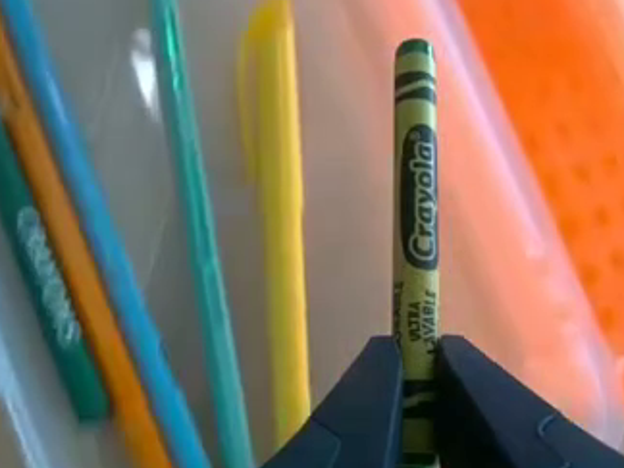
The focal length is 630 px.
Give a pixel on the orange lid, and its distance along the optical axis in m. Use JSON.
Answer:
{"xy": [601, 158], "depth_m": 0.215}

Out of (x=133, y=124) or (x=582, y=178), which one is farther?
(x=582, y=178)

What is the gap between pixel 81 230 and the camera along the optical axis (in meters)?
0.156

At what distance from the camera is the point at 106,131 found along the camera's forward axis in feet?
0.544

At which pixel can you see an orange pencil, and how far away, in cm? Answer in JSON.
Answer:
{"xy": [49, 214], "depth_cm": 15.4}

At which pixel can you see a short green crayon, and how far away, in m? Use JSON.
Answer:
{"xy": [39, 301], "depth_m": 0.149}

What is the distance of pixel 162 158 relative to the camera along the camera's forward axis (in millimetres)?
169

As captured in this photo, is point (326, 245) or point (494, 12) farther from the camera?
point (494, 12)

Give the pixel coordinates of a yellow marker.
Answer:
[278,214]

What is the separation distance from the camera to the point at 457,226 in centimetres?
18.4

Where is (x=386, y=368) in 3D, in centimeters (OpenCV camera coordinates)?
(1.1, 1.9, 8.8)

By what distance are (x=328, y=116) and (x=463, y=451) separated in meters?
0.132

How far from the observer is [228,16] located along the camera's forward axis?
187mm

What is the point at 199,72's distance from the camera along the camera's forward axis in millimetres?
179

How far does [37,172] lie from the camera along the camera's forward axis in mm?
155

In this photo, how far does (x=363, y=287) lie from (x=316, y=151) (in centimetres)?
4.3

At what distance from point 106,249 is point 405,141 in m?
0.089

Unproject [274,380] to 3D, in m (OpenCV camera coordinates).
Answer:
(-0.009, 0.037, 0.158)

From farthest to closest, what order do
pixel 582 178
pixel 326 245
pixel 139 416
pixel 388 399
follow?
pixel 582 178, pixel 326 245, pixel 139 416, pixel 388 399

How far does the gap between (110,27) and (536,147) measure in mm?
139

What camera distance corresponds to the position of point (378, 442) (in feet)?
0.217
